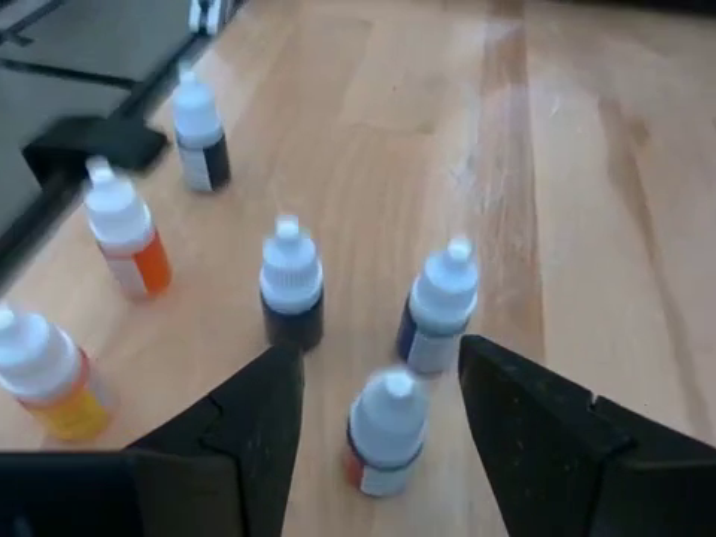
Operator: How far does the camera sit from pixel (288, 394), in millimeters?
Robot: 83
Operator: what depth is the food coloring bottles @ (290, 284) at
I need it in millimeters.
Robot: 131
Operator: Quick one: depth of pixel (645, 476), in millimeters?
Robot: 53
Operator: How far off is pixel (677, 234) from the food coloring bottles @ (290, 284), in millimeters?
Robot: 166
